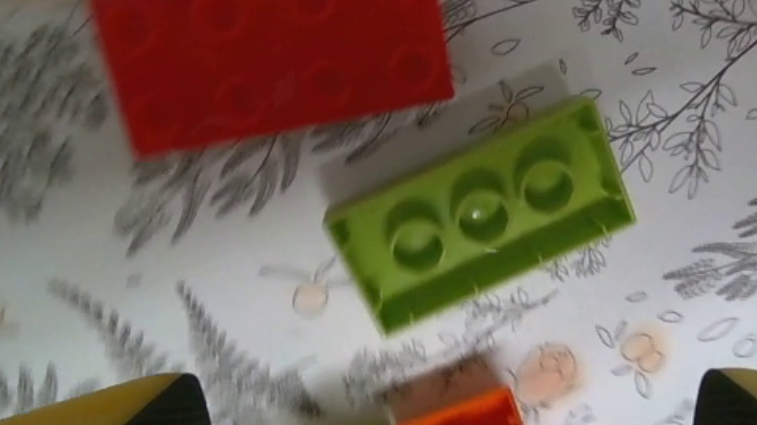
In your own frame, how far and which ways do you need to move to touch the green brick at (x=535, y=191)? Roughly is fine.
I can touch the green brick at (x=535, y=191) with my fingertips by moving 1 inch right, 0 inches up and 2 inches forward.
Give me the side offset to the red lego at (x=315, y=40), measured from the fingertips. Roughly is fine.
Lining my fingers up with the red lego at (x=315, y=40) takes a sideways move of 1 inch left.
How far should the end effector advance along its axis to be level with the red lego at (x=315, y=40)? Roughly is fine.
In the pointing direction, the distance still to close between the jaws and the red lego at (x=315, y=40) is 2 inches.
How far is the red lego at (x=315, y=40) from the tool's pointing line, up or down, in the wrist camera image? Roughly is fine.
The up/down move of the end effector in its own frame that lines it up with the red lego at (x=315, y=40) is 2 inches up.
